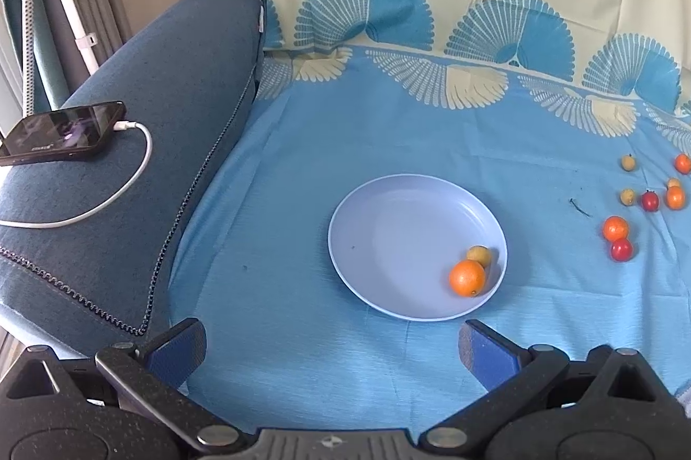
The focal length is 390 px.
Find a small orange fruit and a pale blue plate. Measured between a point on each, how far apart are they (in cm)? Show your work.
Small orange fruit: at (466, 279), depth ≈ 36.0 cm
Pale blue plate: at (399, 231), depth ≈ 43.2 cm
Gap across the image ≈ 7.2 cm
Depth gap = 43.2 − 36.0 = 7.2 cm
Straight-line distance = √(gap across the image² + depth gap²) = √(7.2² + 7.2²) = 10.2 cm
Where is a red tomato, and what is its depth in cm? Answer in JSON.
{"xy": [620, 248], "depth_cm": 38.7}
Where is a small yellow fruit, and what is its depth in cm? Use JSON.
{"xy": [477, 253], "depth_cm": 38.7}
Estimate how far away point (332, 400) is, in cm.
32.1
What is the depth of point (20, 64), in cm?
62.0
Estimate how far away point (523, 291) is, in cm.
37.8
